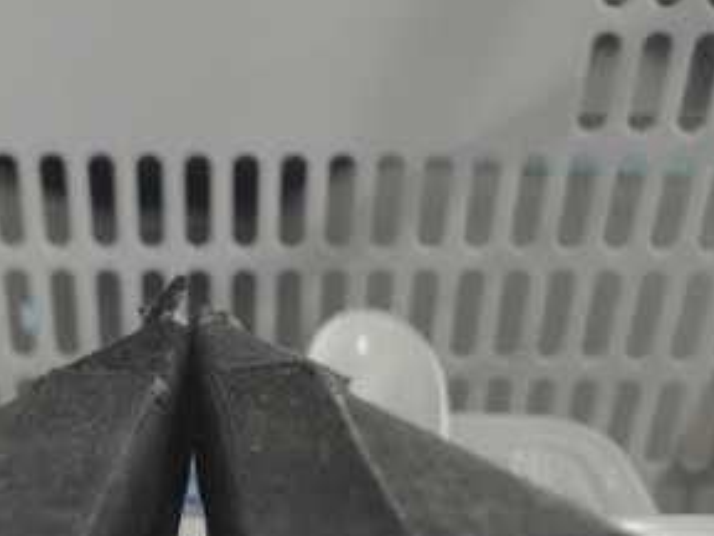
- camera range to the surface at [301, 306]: 56.1 cm
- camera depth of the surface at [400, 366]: 49.2 cm
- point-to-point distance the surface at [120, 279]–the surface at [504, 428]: 14.6 cm
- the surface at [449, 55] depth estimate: 50.8 cm
